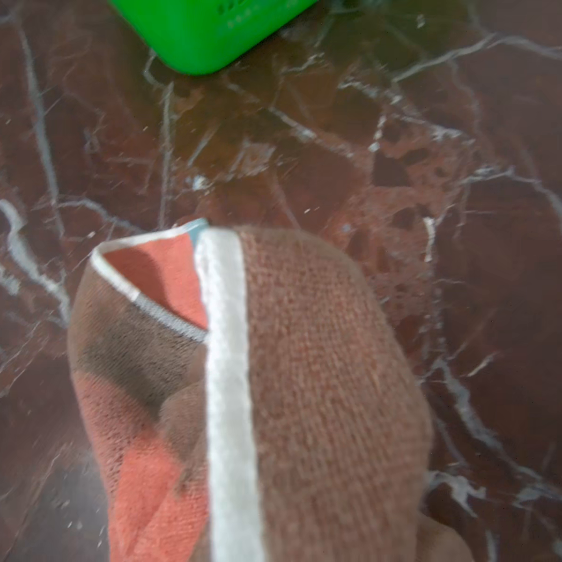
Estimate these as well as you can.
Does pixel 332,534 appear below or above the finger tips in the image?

Below.

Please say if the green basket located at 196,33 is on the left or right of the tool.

Left.

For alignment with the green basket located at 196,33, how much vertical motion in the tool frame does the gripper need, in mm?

Up by 130 mm.

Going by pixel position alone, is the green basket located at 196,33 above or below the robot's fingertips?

Above.

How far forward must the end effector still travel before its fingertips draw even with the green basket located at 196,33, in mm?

Around 190 mm.

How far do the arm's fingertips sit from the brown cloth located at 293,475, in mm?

Around 38 mm.

